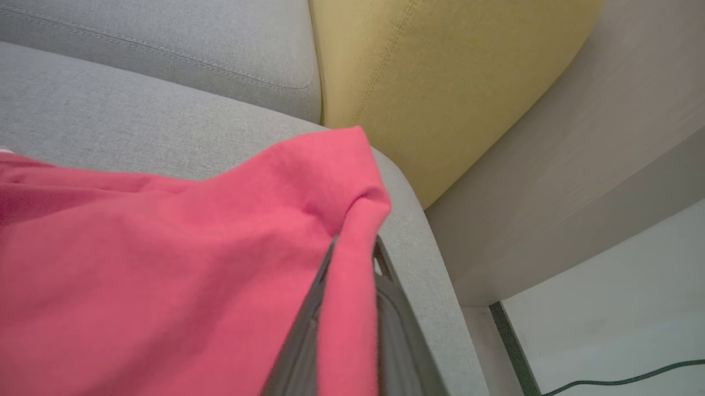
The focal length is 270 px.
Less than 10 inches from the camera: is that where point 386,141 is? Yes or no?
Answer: no
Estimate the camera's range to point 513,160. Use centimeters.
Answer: 49.9 centimeters
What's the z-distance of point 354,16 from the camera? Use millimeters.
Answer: 433 millimeters
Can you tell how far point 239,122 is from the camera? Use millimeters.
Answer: 282 millimeters
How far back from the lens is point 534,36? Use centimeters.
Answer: 35.7 centimeters
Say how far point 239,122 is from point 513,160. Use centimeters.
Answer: 46.8 centimeters
